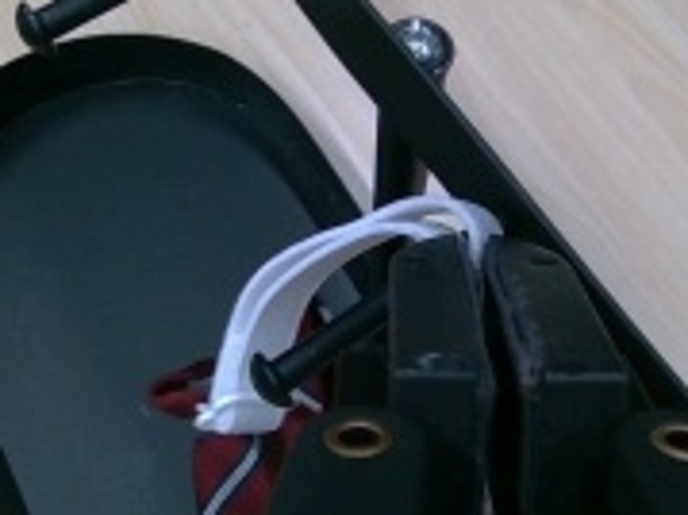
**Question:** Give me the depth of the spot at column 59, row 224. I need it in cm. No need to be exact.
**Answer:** 32

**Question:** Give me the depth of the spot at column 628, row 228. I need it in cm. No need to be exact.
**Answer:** 32

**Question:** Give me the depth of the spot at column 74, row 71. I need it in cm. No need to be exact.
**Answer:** 32

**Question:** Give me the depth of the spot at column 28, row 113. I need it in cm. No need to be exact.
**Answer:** 33

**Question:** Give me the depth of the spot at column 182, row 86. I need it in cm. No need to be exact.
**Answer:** 33

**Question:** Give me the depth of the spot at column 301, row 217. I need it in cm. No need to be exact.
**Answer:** 32

